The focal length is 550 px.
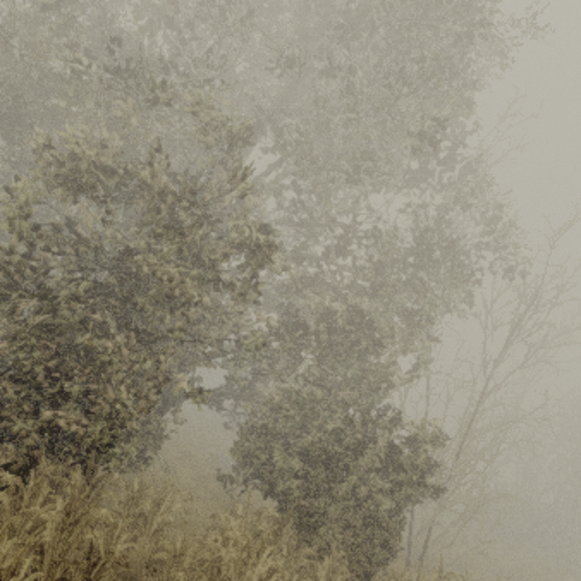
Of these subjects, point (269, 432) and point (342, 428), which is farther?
point (269, 432)

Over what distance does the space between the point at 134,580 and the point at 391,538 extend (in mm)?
5206

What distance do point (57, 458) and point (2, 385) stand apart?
1.67m

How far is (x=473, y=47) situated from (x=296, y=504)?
47.8ft

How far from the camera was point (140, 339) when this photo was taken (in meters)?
9.46

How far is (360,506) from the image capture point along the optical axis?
430 inches

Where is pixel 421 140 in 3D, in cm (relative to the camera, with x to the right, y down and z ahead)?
(249, -280, 1131)

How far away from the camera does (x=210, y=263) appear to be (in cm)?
871

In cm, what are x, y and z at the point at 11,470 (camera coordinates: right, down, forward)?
(-398, 257, 729)

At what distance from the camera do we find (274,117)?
13.5 meters

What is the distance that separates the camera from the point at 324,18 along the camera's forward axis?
1509cm

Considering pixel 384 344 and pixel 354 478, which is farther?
pixel 384 344

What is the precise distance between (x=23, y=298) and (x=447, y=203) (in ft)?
33.3

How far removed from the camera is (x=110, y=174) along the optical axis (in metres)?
8.73

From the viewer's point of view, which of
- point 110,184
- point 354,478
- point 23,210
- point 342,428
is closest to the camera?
point 23,210

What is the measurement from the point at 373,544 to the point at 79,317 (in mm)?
7632

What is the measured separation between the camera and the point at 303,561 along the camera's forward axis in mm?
8874

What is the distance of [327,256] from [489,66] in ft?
32.3

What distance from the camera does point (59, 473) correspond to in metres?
8.75

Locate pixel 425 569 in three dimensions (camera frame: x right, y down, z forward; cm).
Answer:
(409, 854, 1605)

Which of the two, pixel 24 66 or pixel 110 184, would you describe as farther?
pixel 24 66

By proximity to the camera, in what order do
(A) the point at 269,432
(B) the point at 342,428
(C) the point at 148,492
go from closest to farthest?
(C) the point at 148,492
(B) the point at 342,428
(A) the point at 269,432

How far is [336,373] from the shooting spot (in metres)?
13.5
